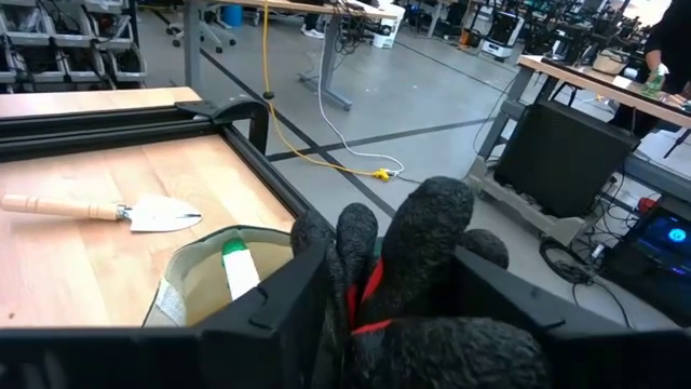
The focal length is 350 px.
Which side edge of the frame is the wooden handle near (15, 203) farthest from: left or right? right
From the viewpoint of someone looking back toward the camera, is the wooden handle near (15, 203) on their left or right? right
